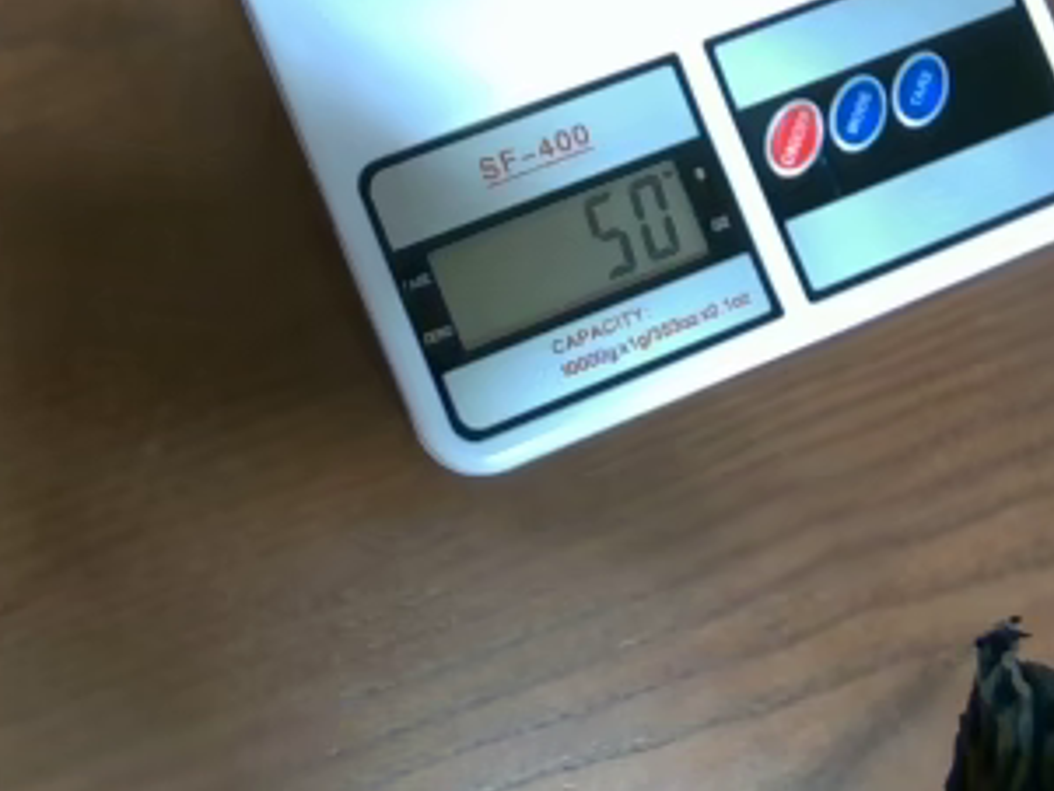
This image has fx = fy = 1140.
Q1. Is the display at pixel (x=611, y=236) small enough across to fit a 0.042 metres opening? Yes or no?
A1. Yes.

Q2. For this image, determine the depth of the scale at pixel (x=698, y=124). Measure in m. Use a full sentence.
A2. Seen from the camera, the scale at pixel (x=698, y=124) lies at a depth of 0.221 metres.

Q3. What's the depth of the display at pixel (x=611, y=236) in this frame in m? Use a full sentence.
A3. From where the picture was taken, the display at pixel (x=611, y=236) is about 0.217 metres away.

